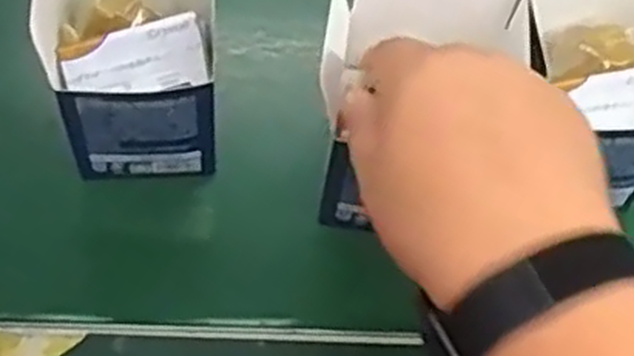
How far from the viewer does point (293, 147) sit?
55.6cm

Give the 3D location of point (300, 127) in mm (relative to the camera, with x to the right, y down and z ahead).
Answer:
(-12, -32, 555)

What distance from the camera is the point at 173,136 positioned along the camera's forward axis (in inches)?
18.46

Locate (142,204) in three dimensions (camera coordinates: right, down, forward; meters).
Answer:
(-0.108, 0.016, 0.530)

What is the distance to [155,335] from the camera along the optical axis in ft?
1.503

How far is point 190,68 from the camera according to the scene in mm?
458

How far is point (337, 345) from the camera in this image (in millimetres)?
458

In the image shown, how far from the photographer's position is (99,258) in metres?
0.548

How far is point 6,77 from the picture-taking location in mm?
577

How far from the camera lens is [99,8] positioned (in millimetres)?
463

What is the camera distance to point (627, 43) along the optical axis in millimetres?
465
